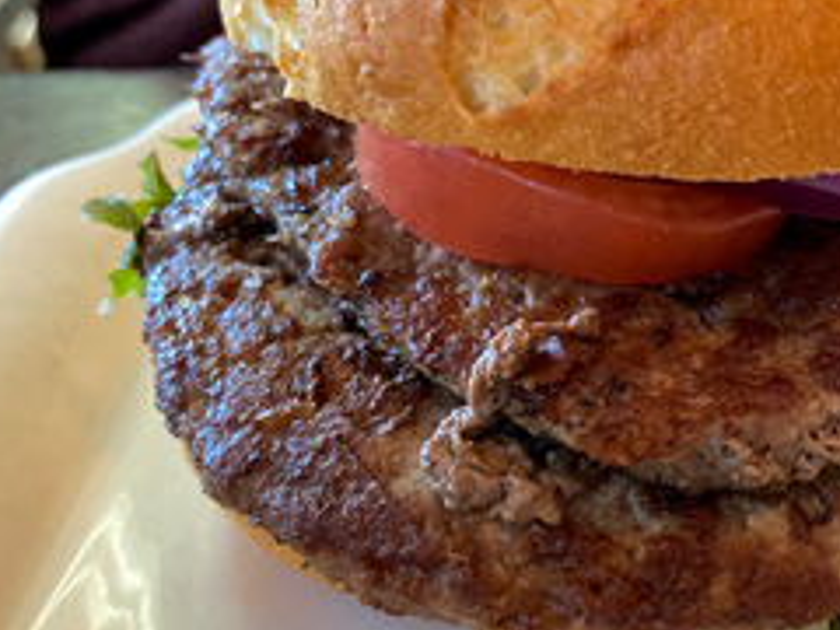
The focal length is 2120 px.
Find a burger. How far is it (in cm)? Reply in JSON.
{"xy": [631, 166], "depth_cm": 25.3}
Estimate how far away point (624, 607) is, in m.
0.26
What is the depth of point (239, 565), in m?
0.29
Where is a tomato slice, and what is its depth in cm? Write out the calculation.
Position in the image: (561, 215)
Opposite edges: (362, 180), (764, 243)
Span in pixels = √((764 − 362)² + (243 − 180)²) = 407 px
Physical span ≈ 5.2 cm
Distance from the camera = focal length × physical span / span in pixels = 2120 × 5.2 / 407 = 27.1 cm
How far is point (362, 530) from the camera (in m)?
0.26
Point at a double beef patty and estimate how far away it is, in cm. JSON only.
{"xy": [593, 400], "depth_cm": 25.7}
